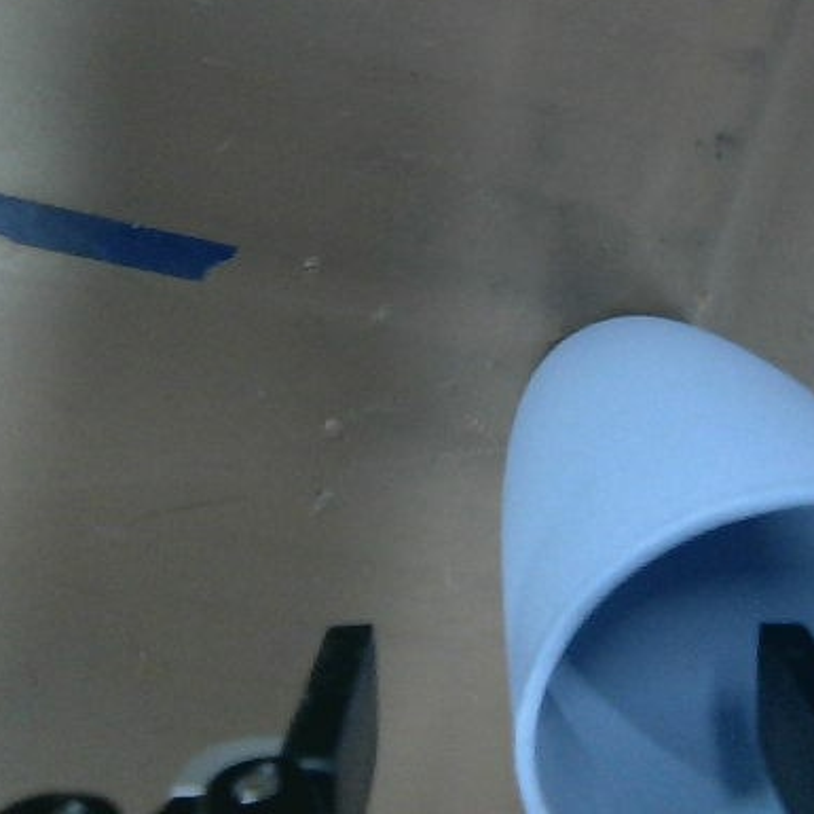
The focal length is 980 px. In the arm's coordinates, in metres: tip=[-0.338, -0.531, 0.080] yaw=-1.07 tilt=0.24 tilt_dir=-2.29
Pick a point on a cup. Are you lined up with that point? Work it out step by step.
Cup: at (694, 502)
Spot straight below the gripper: (522, 436)
Gap right in the picture ≈ 0.011 m
Gap up in the picture ≈ 0.042 m, after correcting for the viewing angle (in raw pixels, the point is below the landing spot)
Picture right, in the arm's axes = (cos(yaw), sin(yaw)) = (cos(-1.07), sin(-1.07)) = (0.480, -0.877)
Picture up, in the arm's axes = (-sin(yaw), cos(yaw)) = (0.877, 0.480)
Move = gap right × picture right + gap up × picture up = 0.011 × (0.480, -0.877) + 0.042 × (0.877, 0.480) = (0.042, 0.011) m
New position = tip + move = (-0.338, -0.531) + (0.042, 0.011) = (-0.296, -0.520) m
Length of the move = √(0.042² + 0.011²) = 0.043 m
Lined up (within 0.02 m)? 0.043 ≥ 0.02, so no
